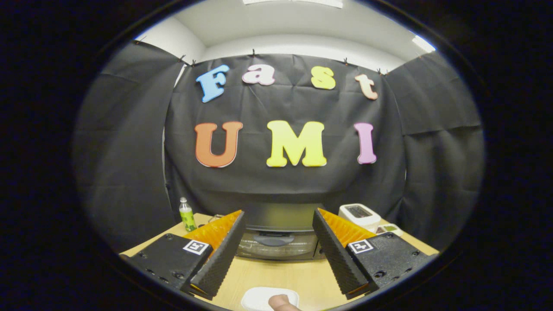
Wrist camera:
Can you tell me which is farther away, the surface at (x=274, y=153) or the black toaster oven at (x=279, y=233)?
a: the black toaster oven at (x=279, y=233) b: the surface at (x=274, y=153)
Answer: b
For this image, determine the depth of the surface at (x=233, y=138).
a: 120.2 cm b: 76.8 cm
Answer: b
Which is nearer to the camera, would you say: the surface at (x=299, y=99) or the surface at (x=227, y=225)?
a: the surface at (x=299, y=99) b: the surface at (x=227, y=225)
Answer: b
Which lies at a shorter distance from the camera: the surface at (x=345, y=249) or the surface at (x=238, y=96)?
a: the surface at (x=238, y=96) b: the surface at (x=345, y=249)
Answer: b
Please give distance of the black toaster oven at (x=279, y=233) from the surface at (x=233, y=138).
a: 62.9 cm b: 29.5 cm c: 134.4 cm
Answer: a
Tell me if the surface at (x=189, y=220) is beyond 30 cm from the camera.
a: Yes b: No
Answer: a
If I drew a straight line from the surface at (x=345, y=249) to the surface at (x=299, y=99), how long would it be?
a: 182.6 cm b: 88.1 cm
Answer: b
